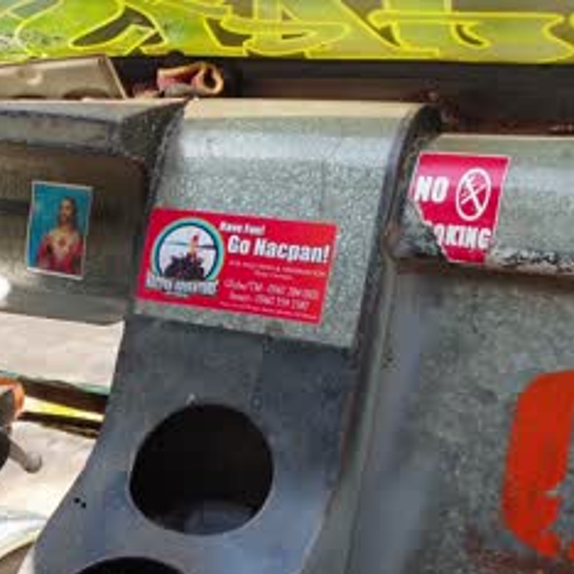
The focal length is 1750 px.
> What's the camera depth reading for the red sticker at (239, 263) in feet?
Roughly 4 ft from the viewpoint.
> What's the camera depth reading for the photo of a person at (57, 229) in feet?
Roughly 5 ft from the viewpoint.
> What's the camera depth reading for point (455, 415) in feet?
Roughly 4 ft from the viewpoint.
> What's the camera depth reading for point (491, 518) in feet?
Roughly 4 ft from the viewpoint.
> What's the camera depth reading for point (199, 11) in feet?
Roughly 5 ft from the viewpoint.
